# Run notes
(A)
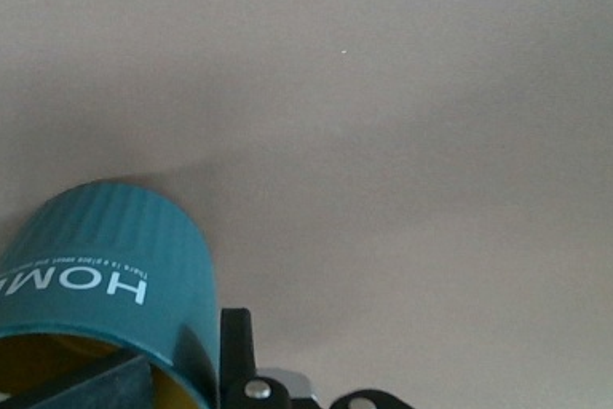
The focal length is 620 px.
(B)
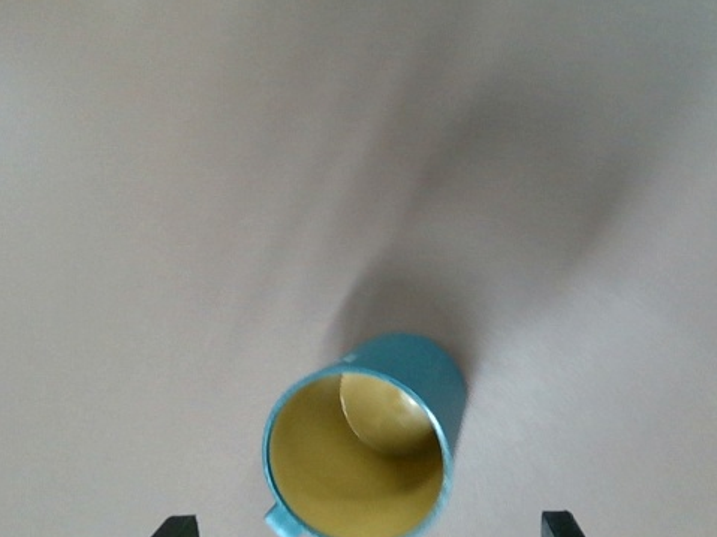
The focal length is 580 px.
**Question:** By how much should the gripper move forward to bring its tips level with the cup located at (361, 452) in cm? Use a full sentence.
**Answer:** Along where the gripper points, the separation between its tips and the cup located at (361, 452) is 15.2cm.

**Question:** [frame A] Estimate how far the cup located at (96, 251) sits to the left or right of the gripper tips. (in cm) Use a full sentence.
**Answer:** Measured sideways from the fingers, the position of the cup located at (96, 251) is 2.4cm left.

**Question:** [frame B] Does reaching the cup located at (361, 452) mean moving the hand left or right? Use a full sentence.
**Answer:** To center on the cup located at (361, 452), the arm must translate left.

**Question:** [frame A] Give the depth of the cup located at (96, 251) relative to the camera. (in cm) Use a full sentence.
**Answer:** The range from the camera to the cup located at (96, 251) is 16.6cm.

